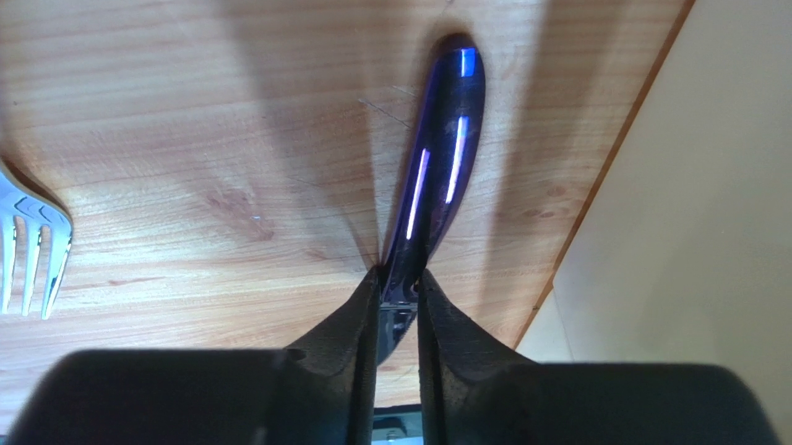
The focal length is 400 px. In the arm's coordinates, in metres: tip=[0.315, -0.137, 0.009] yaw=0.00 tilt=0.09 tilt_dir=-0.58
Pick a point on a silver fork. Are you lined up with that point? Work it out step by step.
Silver fork: at (23, 204)
Going straight down, the gripper lands at: (399, 272)
Gap right in the image ≈ -0.099 m
Gap up in the image ≈ 0.050 m
Image right, in the arm's axes = (cos(yaw), sin(yaw)) = (cos(0.00), sin(0.00)) = (1.000, 0.000)
Image up, in the arm's axes = (-sin(yaw), cos(yaw)) = (0.000, 1.000)
Move = gap right · image right + gap up · image up = -0.099 · (1.000, 0.000) + 0.050 · (0.000, 1.000) = (-0.099, 0.050) m
Goal = tip + move = (0.315, -0.137) + (-0.099, 0.050) = (0.216, -0.087) m
Length of the move = √((-0.099)² + 0.050²) = 0.111 m
Lined up (within 0.02 m)? 0.111 ≥ 0.02, so no
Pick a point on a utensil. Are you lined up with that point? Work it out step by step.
Utensil: at (452, 110)
Going straight down, the gripper lands at: (399, 272)
Gap right in the image ≈ 0.011 m
Gap up in the image ≈ 0.077 m
Image right, in the arm's axes = (cos(yaw), sin(yaw)) = (cos(0.00), sin(0.00)) = (1.000, 0.000)
Image up, in the arm's axes = (-sin(yaw), cos(yaw)) = (0.000, 1.000)
Move = gap right · image right + gap up · image up = 0.011 · (1.000, 0.000) + 0.077 · (0.000, 1.000) = (0.011, 0.077) m
Goal = tip + move = (0.315, -0.137) + (0.011, 0.077) = (0.326, -0.060) m
Length of the move = √(0.011² + 0.077²) = 0.078 m
Lined up (within 0.02 m)? 0.078 ≥ 0.02, so no
